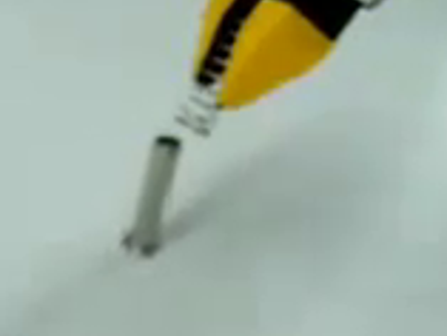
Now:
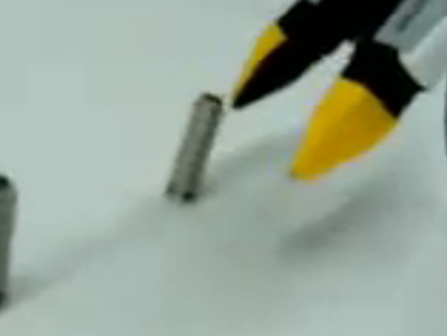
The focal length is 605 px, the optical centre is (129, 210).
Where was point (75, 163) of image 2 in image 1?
[24, 217]
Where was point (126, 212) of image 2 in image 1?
[80, 271]
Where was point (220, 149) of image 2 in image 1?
[181, 190]
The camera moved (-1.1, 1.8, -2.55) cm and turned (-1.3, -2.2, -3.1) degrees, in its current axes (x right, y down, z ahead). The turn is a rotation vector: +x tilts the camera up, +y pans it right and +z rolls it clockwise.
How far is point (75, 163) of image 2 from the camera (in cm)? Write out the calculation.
Match in image 1: (24, 217)
Lens distortion: small
With the camera's turn undone = (24, 217) rotated by (1.3, 2.2, 3.1) degrees = (48, 198)
Disparity in y = 198 - 163 = 35 px
Pixels from centre = 198 - 210 = -12 px
Depth = (focal length * move down - pixels from centre * move ahead) / disparity = (605 * 1.8 - (-12) * (-2.55)) / 35 = (1089 - 30.6) / 35 = 1058.4 / 35 = 30.2 cm
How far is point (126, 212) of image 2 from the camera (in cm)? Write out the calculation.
Match in image 1: (80, 271)
Lens distortion: small
With the camera's turn undone = (80, 271) rotated by (1.3, 2.2, 3.1) degrees = (101, 255)
Disparity in y = 255 - 212 = 43 px
Pixels from centre = 255 - 210 = 45 px
Depth = (focal length * move down - pixels from centre * move ahead) / disparity = (605 * 1.8 - 45 * (-2.55)) / 43 = (1089 - (-114.75)) / 43 = 1203.75 / 43 = 28.0 cm
